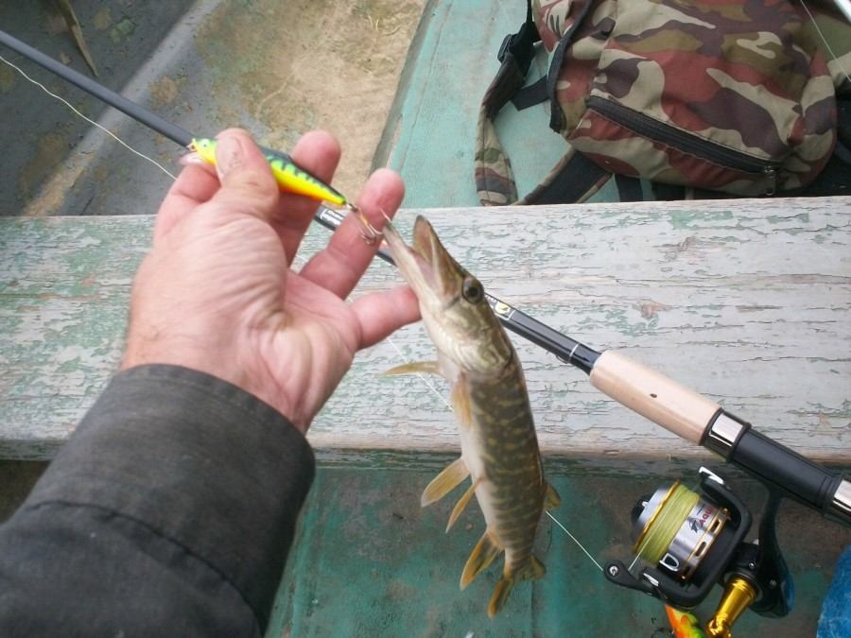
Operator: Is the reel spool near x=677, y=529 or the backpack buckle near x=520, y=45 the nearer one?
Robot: The reel spool, I think.
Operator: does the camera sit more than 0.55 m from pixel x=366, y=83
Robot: yes
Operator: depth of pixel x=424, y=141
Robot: 0.860 m, roughly.
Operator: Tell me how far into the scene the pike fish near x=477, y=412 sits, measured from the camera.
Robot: 0.485 m.
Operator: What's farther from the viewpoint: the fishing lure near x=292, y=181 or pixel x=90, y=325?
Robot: Pixel x=90, y=325 is the more distant one.
